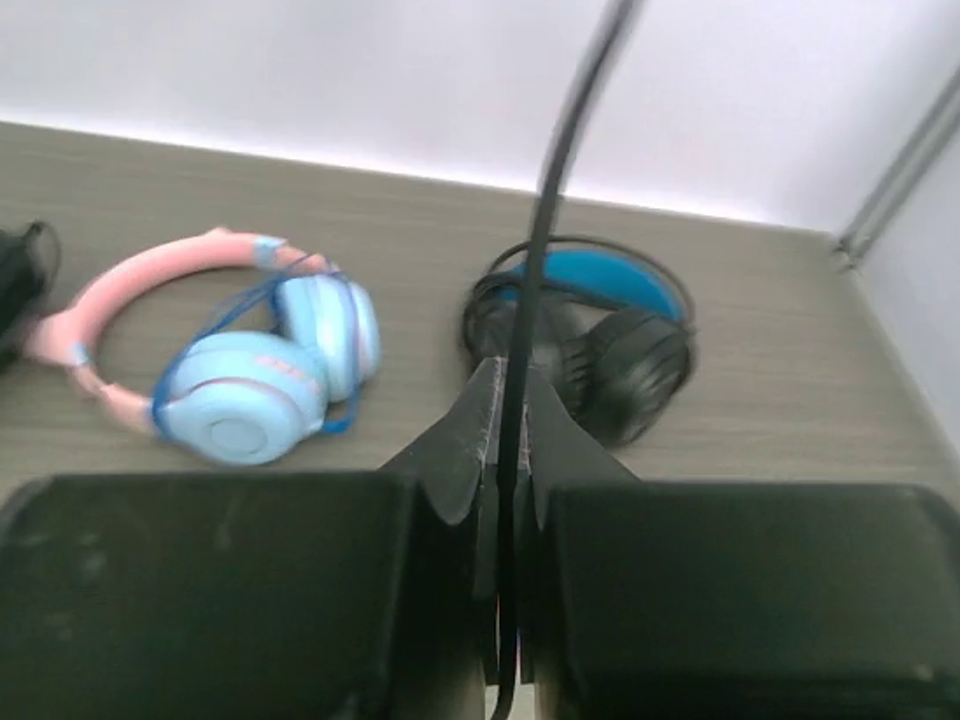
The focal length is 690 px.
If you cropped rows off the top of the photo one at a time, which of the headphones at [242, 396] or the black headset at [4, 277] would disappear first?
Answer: the black headset
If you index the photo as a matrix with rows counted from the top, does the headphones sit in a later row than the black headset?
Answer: yes
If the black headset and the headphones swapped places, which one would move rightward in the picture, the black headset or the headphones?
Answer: the black headset
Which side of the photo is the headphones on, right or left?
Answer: left
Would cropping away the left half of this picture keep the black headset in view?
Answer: no
